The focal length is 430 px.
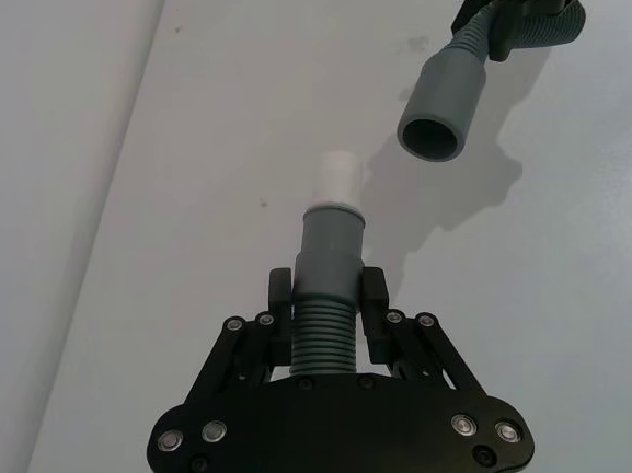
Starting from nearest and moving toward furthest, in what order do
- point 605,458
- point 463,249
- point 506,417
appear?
point 506,417 → point 605,458 → point 463,249

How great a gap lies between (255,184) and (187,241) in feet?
0.228

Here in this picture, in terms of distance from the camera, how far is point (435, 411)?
98 mm

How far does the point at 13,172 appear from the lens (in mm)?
351

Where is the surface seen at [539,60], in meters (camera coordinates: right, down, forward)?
(0.156, -0.123, 0.300)

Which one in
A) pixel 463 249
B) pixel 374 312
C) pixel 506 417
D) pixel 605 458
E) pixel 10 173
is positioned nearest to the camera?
pixel 506 417

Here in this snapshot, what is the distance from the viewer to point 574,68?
290 millimetres

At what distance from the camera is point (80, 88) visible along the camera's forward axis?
41.9cm

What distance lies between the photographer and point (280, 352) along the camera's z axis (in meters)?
0.139

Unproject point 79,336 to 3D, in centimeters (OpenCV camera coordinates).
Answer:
(-17.1, 7.3, 30.9)

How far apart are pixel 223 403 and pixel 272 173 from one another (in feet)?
0.845

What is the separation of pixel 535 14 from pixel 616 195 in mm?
130

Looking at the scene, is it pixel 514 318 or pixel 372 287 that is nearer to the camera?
pixel 372 287

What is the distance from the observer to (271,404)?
10.2cm

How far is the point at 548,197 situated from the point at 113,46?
44.0 centimetres

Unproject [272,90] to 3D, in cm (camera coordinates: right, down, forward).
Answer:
(-3.9, -13.1, 38.3)

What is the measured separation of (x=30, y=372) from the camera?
1.016 feet

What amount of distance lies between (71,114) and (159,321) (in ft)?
0.802

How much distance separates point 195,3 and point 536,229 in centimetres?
42.3

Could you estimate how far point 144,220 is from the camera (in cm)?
35.6

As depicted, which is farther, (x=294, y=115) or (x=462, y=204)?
(x=294, y=115)

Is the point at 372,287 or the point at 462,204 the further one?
the point at 462,204

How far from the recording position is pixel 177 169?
37.8 cm
